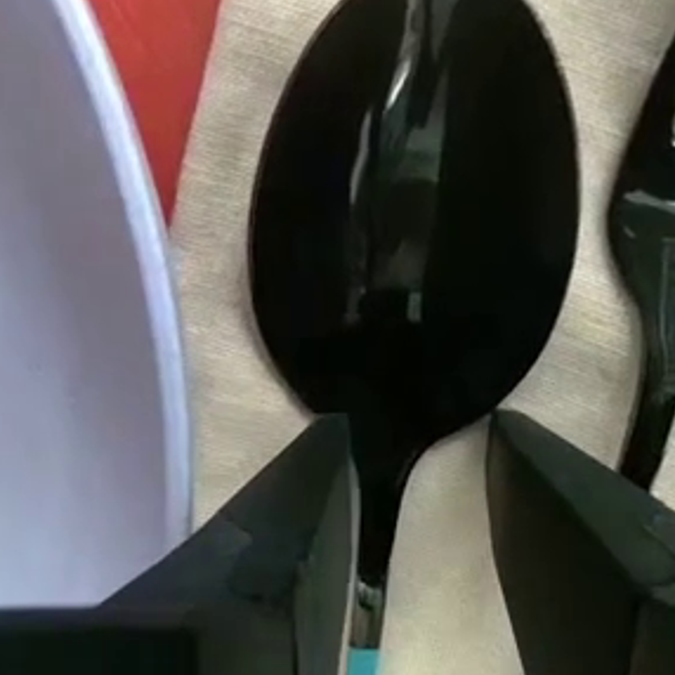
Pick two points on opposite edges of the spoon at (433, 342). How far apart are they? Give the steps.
Actual size ≈ 3.9 cm
Endpoints: (263, 342), (544, 342)
Apparent size = 544 - 263 = 281 px
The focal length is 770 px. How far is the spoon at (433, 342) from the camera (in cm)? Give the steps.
Distance = focal length * actual size / apparent size = 770 * 3.9 / 281 = 10.7 cm
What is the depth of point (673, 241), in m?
0.10
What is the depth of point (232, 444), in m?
0.12
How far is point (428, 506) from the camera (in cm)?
11.5
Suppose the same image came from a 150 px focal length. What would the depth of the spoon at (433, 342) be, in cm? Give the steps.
Distance = focal length * actual size / apparent size = 150 * 3.9 / 281 = 2.1 cm
